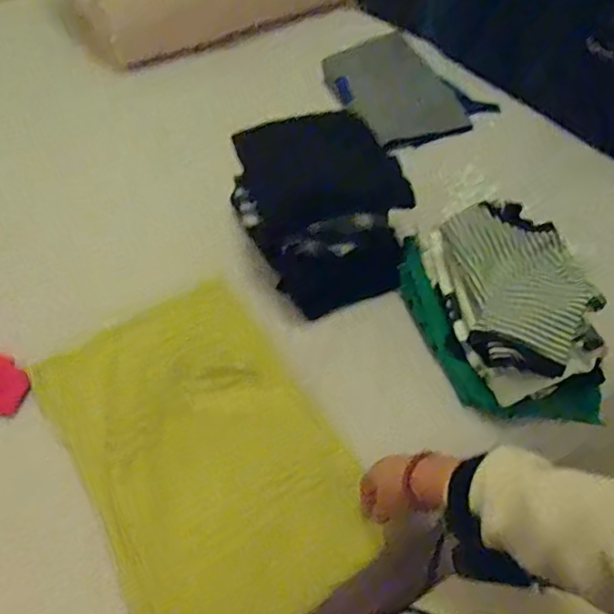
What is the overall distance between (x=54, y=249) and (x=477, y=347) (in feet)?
4.141

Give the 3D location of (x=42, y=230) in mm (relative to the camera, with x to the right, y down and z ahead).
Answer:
(-721, -210, 1511)

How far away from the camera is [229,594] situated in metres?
0.602

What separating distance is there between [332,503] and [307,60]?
4.140ft

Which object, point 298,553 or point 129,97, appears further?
point 129,97

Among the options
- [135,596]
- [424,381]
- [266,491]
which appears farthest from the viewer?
[424,381]

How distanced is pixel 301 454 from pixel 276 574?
0.134 m

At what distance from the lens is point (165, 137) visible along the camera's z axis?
1.590 metres

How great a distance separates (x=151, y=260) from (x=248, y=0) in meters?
0.768

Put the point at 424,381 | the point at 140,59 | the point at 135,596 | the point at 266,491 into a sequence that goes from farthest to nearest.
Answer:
the point at 140,59 → the point at 424,381 → the point at 266,491 → the point at 135,596

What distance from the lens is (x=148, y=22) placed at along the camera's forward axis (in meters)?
1.464

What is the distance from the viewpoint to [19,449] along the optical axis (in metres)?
0.746

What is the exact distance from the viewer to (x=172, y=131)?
62.74 inches

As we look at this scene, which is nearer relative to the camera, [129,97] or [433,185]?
[433,185]

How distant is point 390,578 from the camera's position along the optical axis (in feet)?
1.976

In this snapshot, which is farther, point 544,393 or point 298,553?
point 544,393

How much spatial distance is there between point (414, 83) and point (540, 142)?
0.306 m

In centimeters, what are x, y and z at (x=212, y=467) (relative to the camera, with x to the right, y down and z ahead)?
(-11.4, 19.4, 66.9)

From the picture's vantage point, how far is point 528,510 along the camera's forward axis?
408mm

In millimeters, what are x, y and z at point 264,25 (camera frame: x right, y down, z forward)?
(-114, -756, 1485)

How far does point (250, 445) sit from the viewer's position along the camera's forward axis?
0.684m

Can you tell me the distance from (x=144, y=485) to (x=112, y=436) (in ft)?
0.238

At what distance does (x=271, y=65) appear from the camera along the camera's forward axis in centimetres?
154.5
